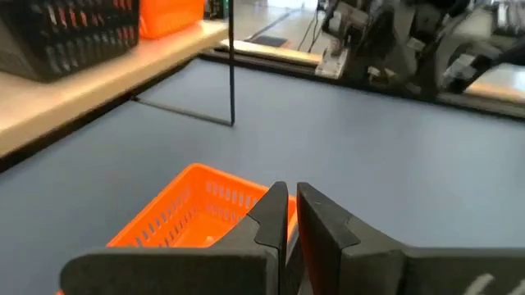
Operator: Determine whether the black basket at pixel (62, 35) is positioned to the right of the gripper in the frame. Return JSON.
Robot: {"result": false}
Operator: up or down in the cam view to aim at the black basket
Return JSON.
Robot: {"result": "up"}
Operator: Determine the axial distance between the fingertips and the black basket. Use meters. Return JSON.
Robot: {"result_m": 0.09}
